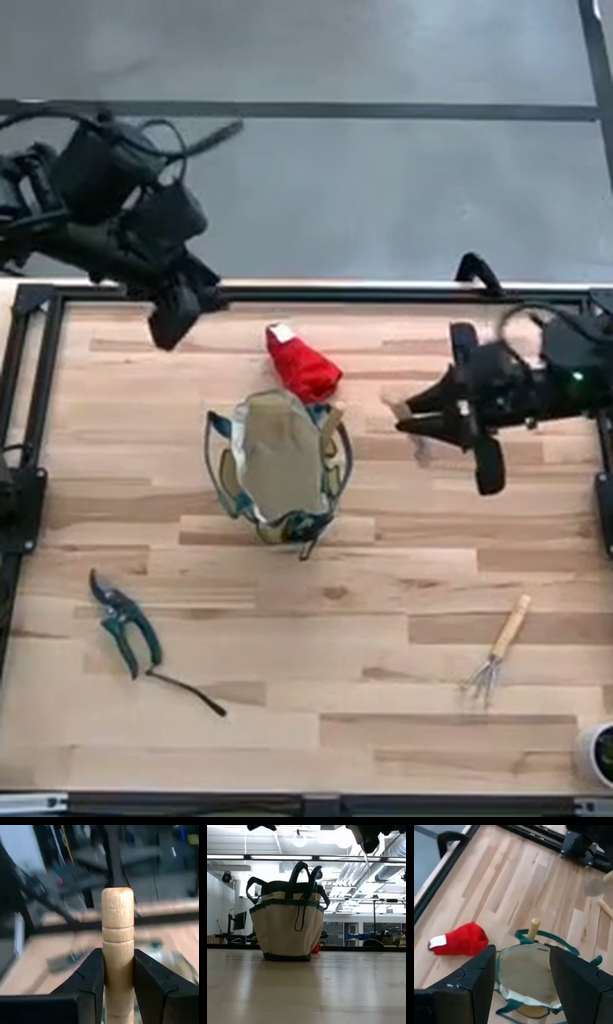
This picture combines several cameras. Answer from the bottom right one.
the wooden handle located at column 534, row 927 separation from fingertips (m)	0.24
